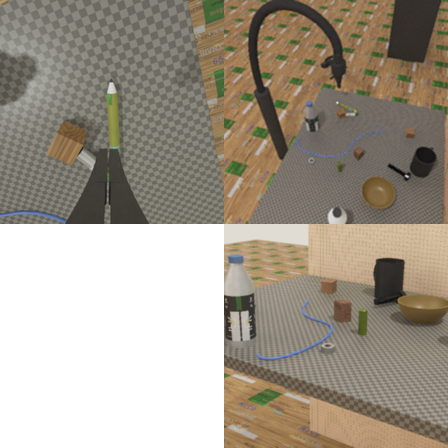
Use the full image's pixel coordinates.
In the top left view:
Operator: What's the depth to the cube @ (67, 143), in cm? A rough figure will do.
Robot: Roughly 22 centimetres.
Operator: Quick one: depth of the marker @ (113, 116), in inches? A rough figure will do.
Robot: It's 9 inches away.
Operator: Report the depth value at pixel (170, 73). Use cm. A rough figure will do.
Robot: The depth is 22 centimetres.
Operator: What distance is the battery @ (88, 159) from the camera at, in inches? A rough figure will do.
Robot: The camera is 10 inches from the battery @ (88, 159).
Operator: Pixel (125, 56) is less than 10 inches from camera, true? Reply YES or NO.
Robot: YES
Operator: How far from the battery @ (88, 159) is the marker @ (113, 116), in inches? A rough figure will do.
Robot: approx 3 inches
